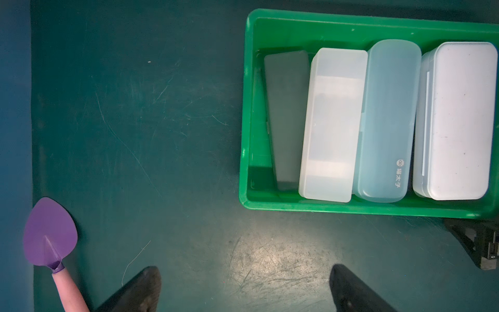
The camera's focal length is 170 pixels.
the flat dark case at pixel [286, 121] lateral position vs fingertips (centimetres; use signs: + is left) = -6
gripper lateral delta to the frosted case at pixel [332, 126] (centimetres; use signs: + is left) = -12
the pale blue case at pixel [386, 121] side-to-side offset from the gripper axis (centimetres; use signs: + is left) = -20
the purple scoop L-R distance from jaws (centimetres; count left as positive) = 32
forward distance from the jaw tips along the approach axis to the pale blue case at pixel [386, 121] (centimetres) = 19
gripper advance to level with the frosted case at pixel [332, 126] (centimetres) = 18
Image-frame vertical shift to point the jaws at the flat dark case at pixel [286, 121] = up
